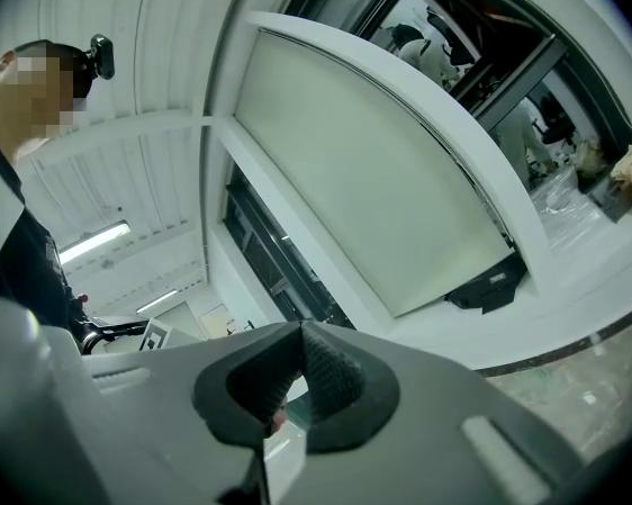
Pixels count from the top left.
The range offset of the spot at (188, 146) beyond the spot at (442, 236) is 615mm.
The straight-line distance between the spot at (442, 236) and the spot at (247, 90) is 1605mm.
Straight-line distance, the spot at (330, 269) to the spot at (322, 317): 944mm.
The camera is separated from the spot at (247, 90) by 915mm.
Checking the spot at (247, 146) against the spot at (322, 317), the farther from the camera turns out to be the spot at (322, 317).
